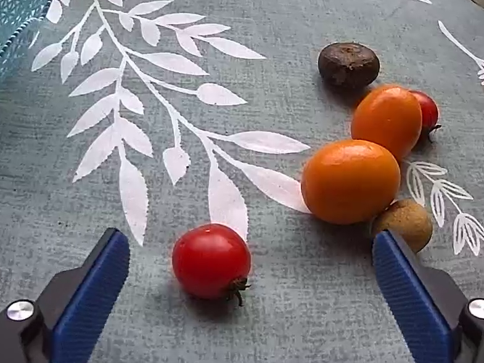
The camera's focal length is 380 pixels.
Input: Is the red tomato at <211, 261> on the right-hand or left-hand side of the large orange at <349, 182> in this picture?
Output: Left
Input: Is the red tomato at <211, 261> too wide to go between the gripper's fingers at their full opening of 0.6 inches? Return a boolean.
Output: True
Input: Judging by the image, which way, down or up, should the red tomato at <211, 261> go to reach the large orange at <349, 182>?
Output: Up
